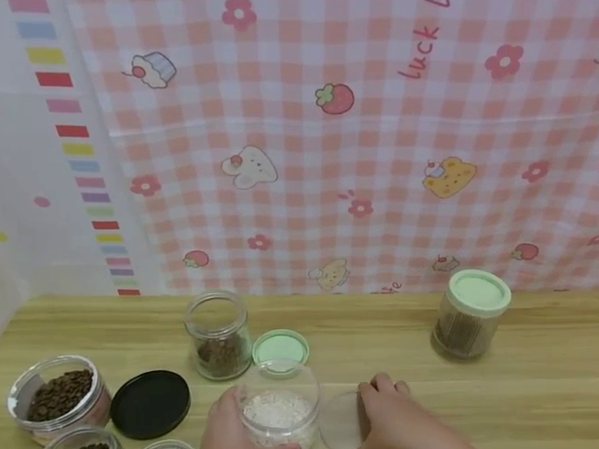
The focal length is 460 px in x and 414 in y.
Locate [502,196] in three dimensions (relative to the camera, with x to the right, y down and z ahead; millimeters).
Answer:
(274, -42, 611)

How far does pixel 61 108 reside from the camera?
0.526 metres

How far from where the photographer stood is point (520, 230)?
660 mm

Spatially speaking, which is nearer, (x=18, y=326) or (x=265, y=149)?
(x=265, y=149)

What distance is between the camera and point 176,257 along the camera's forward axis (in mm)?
702

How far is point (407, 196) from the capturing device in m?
0.618

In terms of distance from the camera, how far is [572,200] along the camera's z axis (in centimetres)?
63.2

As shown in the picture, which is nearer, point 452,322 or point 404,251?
point 452,322

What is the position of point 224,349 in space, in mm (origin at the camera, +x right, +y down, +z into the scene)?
(-103, 193, 637)

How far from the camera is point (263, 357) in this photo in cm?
63.4

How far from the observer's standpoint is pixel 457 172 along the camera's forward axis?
0.576 metres

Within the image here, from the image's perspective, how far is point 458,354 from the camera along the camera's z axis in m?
0.623

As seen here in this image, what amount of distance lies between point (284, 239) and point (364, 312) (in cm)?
19.0

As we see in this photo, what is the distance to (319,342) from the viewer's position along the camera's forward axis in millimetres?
661

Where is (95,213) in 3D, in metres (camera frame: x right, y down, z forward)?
(-0.280, -0.017, 0.641)

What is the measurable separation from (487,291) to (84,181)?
54.7 centimetres

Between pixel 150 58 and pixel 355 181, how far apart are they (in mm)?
290

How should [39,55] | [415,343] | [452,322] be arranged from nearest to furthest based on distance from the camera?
[39,55] → [452,322] → [415,343]

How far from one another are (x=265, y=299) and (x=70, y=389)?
29.6 centimetres

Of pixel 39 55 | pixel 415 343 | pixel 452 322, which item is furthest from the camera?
pixel 415 343

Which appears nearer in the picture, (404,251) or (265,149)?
(265,149)

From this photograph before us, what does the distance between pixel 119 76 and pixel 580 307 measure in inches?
29.87

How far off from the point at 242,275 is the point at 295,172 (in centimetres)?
22.9
